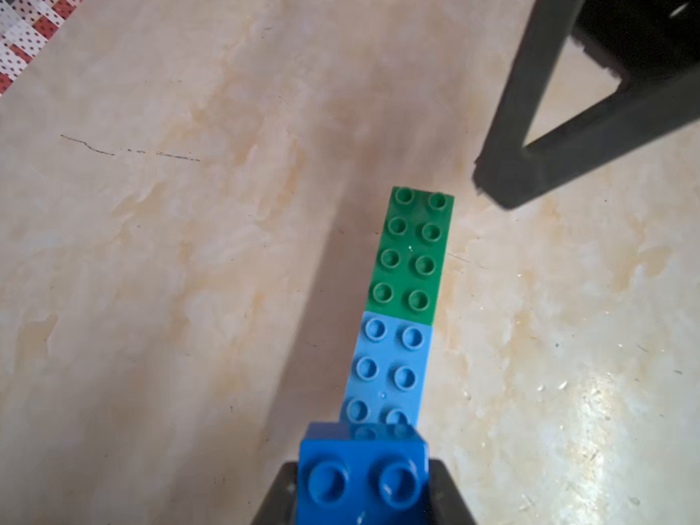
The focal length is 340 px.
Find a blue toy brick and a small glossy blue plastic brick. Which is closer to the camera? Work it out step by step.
Blue toy brick: at (363, 466), depth: about 7.9 cm
Small glossy blue plastic brick: at (387, 375), depth: about 14.4 cm
Compare the depths: 7.9 < 14.4
Closer: blue toy brick
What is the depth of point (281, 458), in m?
0.209
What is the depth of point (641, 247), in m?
0.234
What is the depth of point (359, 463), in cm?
7.9
